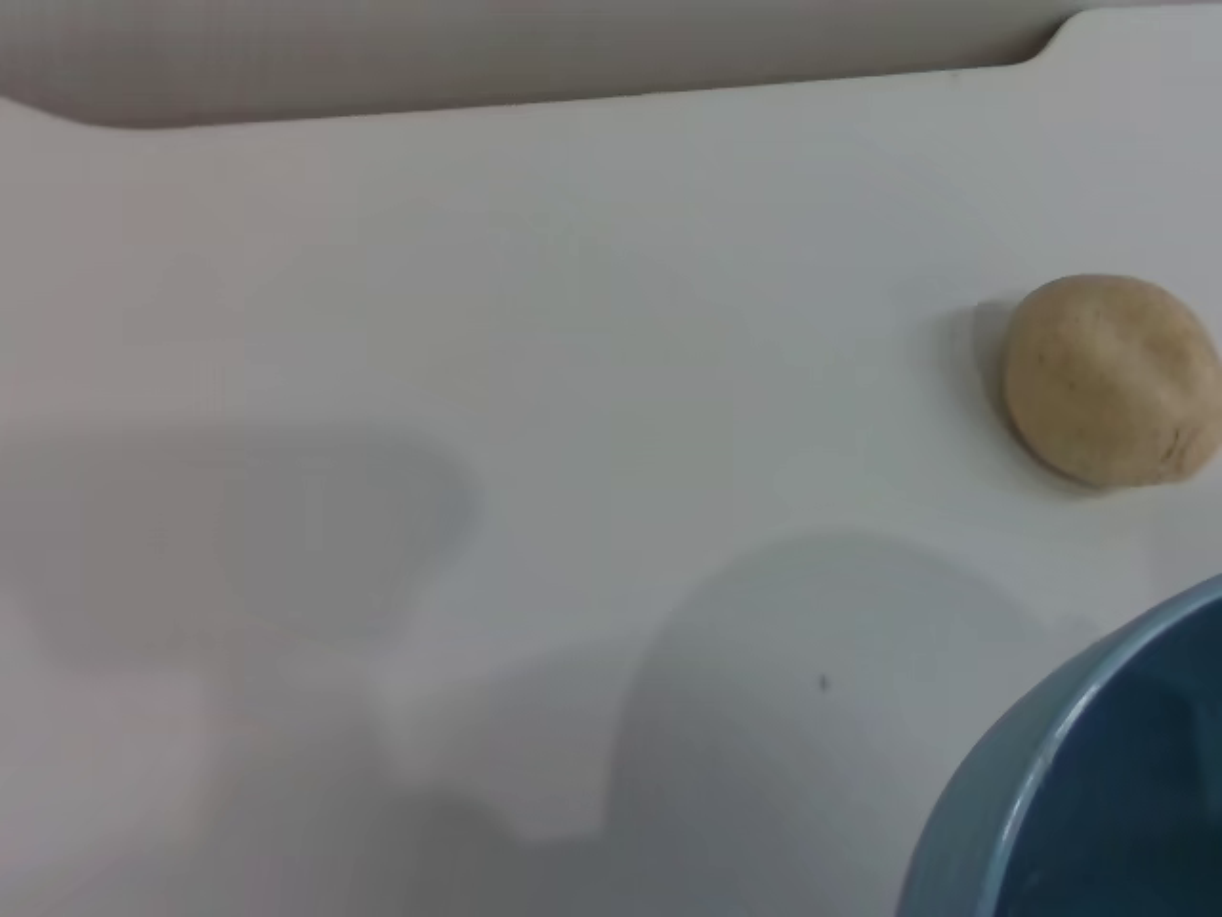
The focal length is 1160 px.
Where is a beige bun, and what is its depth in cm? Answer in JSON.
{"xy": [1112, 381], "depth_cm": 32.1}
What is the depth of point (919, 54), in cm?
43.3
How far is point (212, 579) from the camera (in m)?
0.252
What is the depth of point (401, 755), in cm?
24.8
